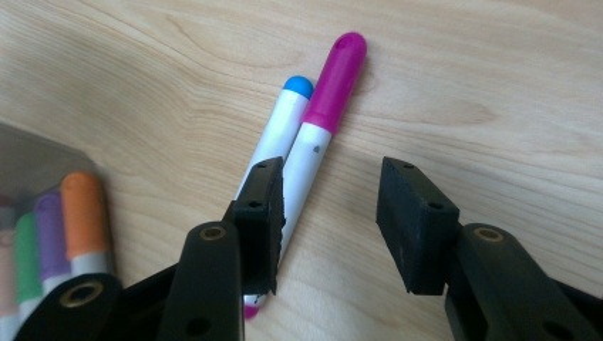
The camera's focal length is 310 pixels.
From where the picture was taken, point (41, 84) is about 21.7 cm away.
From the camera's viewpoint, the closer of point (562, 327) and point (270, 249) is point (562, 327).
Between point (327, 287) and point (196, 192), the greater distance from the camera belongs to point (196, 192).
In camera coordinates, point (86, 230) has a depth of 16.0 cm.
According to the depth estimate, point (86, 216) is 16.2 cm from the camera.
